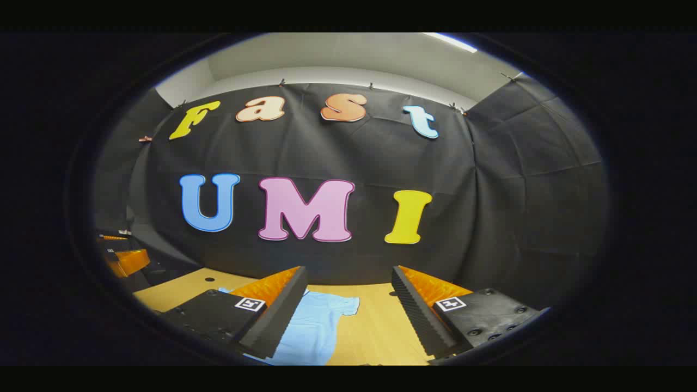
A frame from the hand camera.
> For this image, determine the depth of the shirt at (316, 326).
44.5 centimeters
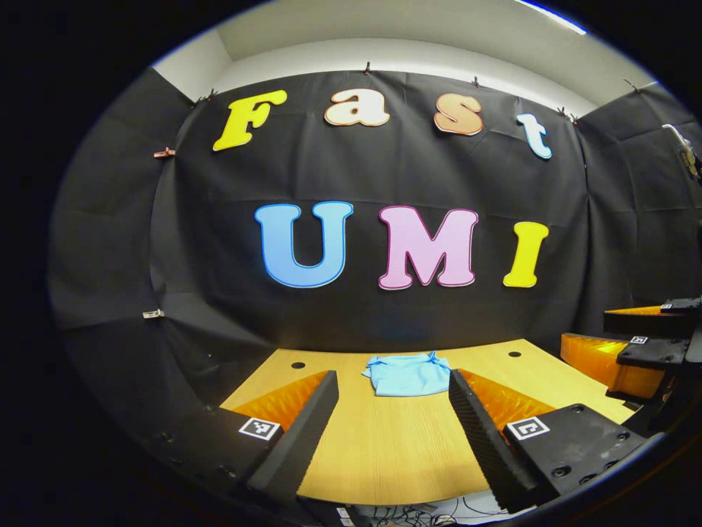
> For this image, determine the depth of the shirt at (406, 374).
69.4 centimeters
